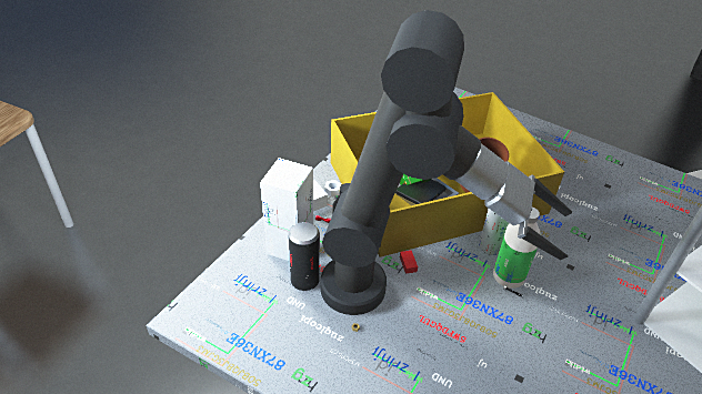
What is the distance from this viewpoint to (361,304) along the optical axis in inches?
41.89

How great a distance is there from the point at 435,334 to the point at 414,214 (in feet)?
0.742

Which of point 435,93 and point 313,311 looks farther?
point 313,311

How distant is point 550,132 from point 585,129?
4.548 ft

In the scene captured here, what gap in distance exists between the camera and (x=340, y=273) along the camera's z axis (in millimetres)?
1058

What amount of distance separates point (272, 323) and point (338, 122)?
0.466 m

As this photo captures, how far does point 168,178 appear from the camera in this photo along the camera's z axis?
7.878ft

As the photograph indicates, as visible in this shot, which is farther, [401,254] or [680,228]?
[680,228]

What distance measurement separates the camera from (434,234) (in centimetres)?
120.2

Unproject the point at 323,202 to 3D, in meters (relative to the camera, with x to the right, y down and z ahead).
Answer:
(-0.056, 0.012, 1.275)

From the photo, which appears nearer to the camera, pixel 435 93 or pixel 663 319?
pixel 435 93

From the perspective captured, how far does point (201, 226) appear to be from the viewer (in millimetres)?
2219

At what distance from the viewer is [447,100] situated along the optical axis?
749 millimetres

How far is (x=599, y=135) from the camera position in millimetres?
2728

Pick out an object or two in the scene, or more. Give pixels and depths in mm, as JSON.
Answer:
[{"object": "box", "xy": [286, 203], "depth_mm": 1070}, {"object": "can", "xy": [304, 255], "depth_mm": 1051}, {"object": "bottle", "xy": [515, 255], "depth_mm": 1082}, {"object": "phone", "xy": [421, 191], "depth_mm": 1244}]

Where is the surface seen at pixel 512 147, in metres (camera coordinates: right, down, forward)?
(0.372, -0.115, 1.376)

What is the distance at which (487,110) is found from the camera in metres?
1.445

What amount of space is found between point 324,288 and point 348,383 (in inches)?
7.01
